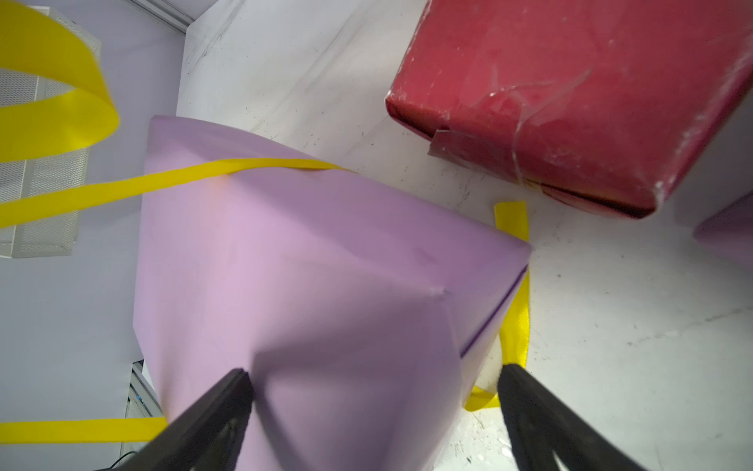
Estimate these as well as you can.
How deep is the yellow ribbon seen at (x=511, y=219) relative to the fingertips, in the gripper's pointing direction in inches?
=> 4.0
I need to point straight at the yellow ribbon seen at (x=511, y=219). How much left/right, how much up/down in inches? Count right and up as positive.
=> +3.7, +0.5
